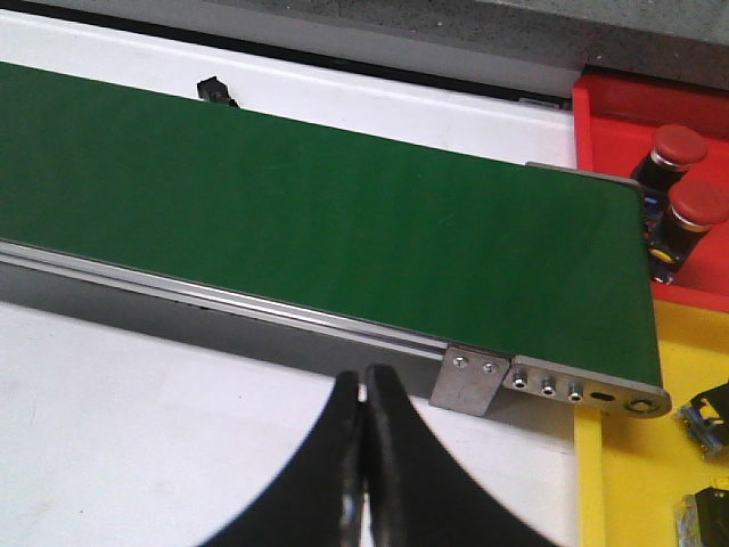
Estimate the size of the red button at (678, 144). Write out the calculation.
Actual size ≈ 3.4 cm
Endpoints: (654, 144), (705, 144)
Size in the image = 705 − 654 = 51 px
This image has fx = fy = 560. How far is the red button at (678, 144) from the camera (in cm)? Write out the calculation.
Depth = focal length × actual size ÷ size in the image = 560 × 3.4 ÷ 51 = 37.3 cm
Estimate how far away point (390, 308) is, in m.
0.302
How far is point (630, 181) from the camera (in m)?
0.374
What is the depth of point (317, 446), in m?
0.083
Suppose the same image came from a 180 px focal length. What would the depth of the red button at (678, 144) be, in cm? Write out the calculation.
Depth = focal length × actual size ÷ size in the image = 180 × 3.4 ÷ 51 = 12.0 cm
